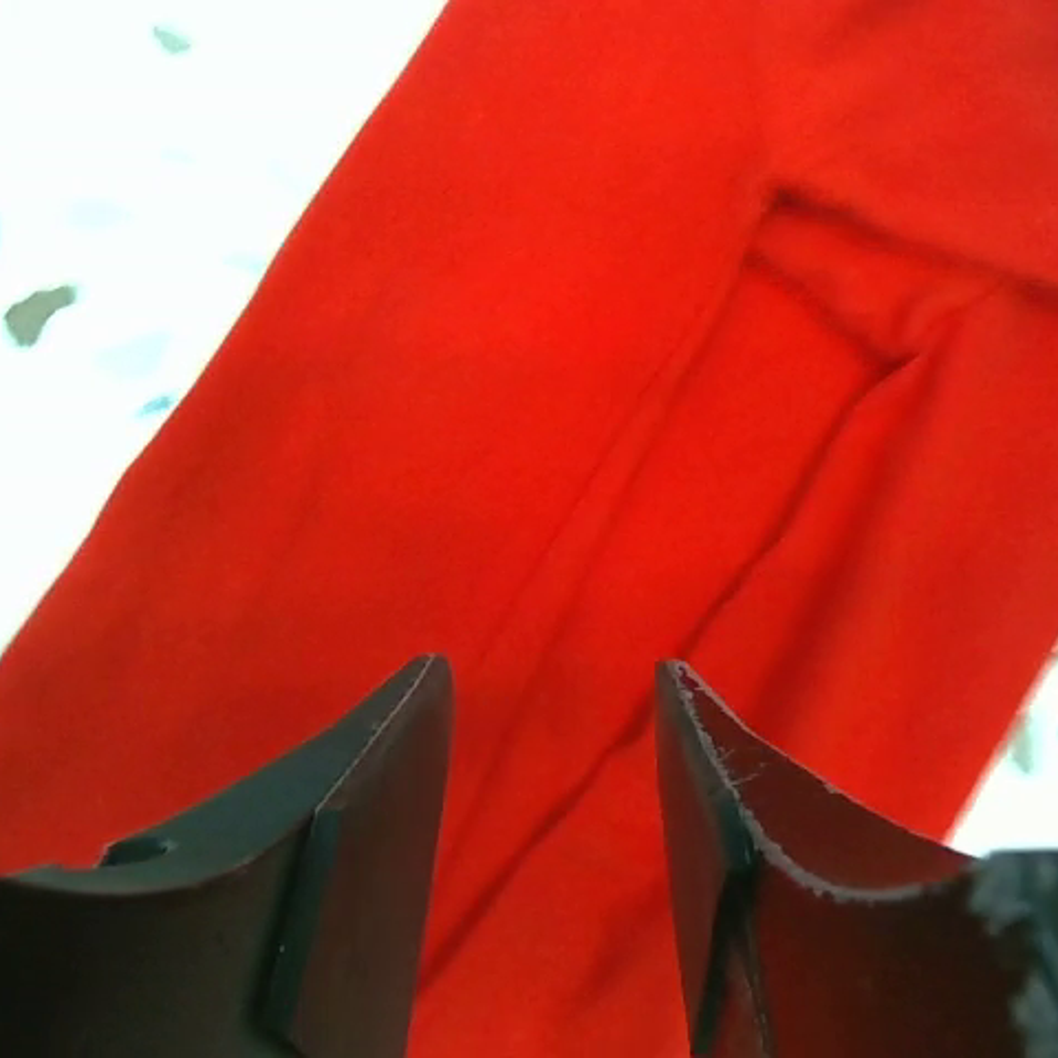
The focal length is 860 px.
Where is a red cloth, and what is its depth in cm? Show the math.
Pixel: (757, 340)
Opposite edges: (292, 236), (1021, 696)
Apparent size = √((1021 − 292)² + (696 − 236)²) = 862 px
Physical size ≈ 24.2 cm
Distance from the camera = focal length × physical size ÷ apparent size = 860 × 24.2 ÷ 862 = 24.1 cm
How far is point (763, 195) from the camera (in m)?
0.237
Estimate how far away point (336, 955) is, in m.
0.077
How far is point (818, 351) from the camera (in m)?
0.241
